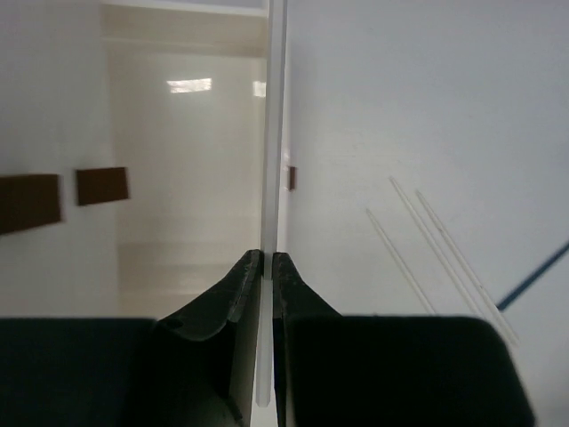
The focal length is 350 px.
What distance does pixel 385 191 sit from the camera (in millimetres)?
361

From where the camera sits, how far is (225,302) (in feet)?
0.297

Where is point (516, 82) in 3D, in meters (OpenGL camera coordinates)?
(0.252, 0.146, -0.366)

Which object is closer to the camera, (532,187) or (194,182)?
(194,182)

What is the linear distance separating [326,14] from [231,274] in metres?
0.303

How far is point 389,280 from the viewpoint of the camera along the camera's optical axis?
14.90 inches

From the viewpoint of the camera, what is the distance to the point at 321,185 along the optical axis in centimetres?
34.9

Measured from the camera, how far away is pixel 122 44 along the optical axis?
291 millimetres

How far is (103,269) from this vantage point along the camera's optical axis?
1.033 feet

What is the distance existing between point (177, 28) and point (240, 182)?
14.0 centimetres

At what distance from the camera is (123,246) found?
0.321 metres

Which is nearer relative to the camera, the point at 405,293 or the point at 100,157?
the point at 100,157

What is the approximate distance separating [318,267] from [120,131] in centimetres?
22.9

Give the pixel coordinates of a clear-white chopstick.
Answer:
(272, 133)

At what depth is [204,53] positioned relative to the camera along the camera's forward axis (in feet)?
0.993

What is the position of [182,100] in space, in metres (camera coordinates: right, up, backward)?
(-0.087, 0.105, -0.307)

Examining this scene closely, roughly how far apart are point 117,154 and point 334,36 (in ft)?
0.753

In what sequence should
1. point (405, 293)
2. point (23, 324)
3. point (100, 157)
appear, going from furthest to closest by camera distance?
point (405, 293), point (100, 157), point (23, 324)
